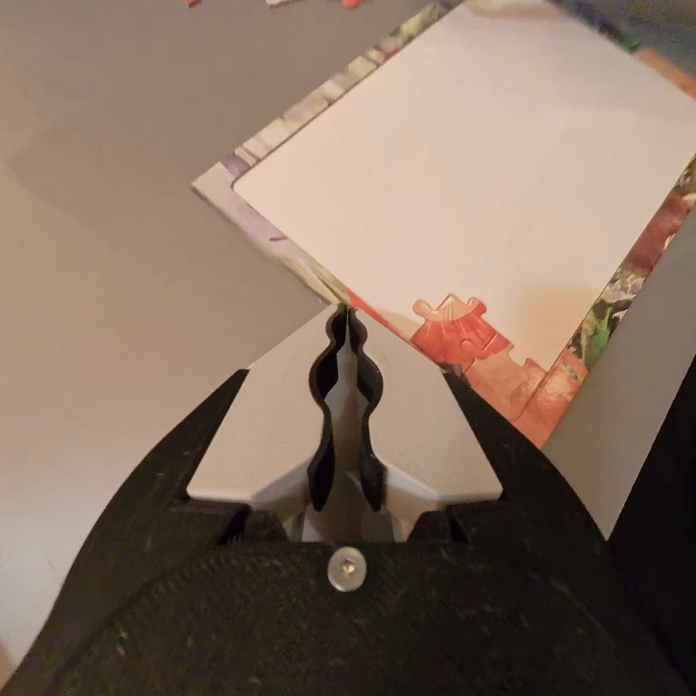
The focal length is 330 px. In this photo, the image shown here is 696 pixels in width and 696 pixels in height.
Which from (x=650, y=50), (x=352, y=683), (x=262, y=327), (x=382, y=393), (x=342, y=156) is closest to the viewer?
(x=352, y=683)

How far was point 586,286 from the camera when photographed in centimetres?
17.9

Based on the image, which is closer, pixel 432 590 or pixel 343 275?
pixel 432 590

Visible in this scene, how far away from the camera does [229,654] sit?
4.3 centimetres

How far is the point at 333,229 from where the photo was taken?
0.17 meters

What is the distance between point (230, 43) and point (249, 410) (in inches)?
9.37

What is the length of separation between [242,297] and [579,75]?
0.27 m

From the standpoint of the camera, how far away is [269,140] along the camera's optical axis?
0.18m

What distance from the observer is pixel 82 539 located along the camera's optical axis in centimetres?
13.0

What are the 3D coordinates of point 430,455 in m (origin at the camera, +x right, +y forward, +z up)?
(0.018, 0.073, -0.023)

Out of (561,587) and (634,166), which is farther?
(634,166)

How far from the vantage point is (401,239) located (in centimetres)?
17.7

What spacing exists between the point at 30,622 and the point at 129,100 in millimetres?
245

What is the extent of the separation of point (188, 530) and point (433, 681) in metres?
0.04

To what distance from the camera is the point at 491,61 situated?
0.21m

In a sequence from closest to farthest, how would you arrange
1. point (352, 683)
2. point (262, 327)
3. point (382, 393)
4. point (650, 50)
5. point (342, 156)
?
point (352, 683) → point (382, 393) → point (262, 327) → point (342, 156) → point (650, 50)

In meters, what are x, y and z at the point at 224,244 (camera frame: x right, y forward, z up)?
(-0.063, 0.167, 0.053)

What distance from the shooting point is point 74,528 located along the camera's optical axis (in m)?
0.13

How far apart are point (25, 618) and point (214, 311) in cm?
13.2

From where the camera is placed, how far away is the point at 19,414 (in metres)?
0.14

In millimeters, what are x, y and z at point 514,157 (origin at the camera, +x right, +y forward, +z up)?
(100, 197, 116)

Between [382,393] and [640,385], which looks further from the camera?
[640,385]

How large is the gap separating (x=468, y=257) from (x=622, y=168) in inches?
4.95
